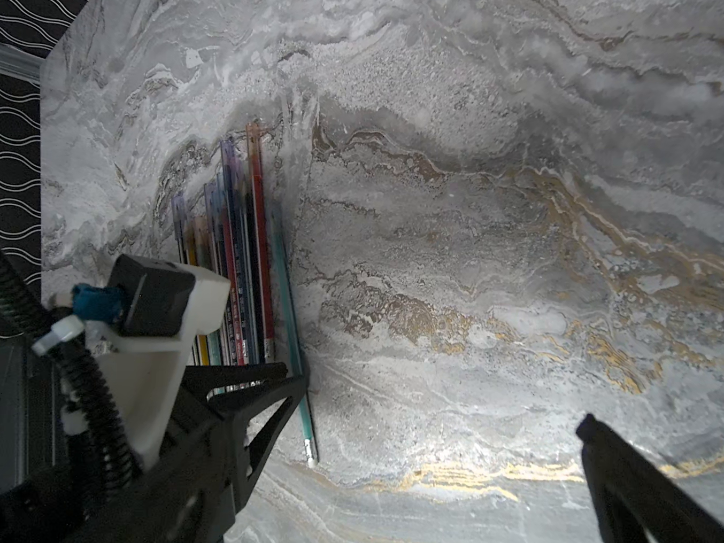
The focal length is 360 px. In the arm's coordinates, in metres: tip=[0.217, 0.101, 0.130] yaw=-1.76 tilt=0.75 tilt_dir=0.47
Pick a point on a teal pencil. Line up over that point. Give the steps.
Teal pencil: at (284, 283)
Where the gripper would land: (519, 360)
Error right in the image ≈ -0.189 m
Error up in the image ≈ 0.038 m
Image right, in the arm's axes = (cos(yaw), sin(yaw)) = (cos(-1.76), sin(-1.76)) = (-0.188, -0.982)
Image up, in the arm's axes = (-sin(yaw), cos(yaw)) = (0.982, -0.188)
Move = error right × image right + error up × image up = -0.189 × (-0.188, -0.982) + 0.038 × (0.982, -0.188) = (0.073, 0.178) m
New position = tip + move = (0.217, 0.101) + (0.073, 0.178) = (0.290, 0.279) m
Length of the move = √(0.073² + 0.178²) = 0.192 m
Lined up already (within 0.02 m)? 0.192 ≥ 0.02, so no
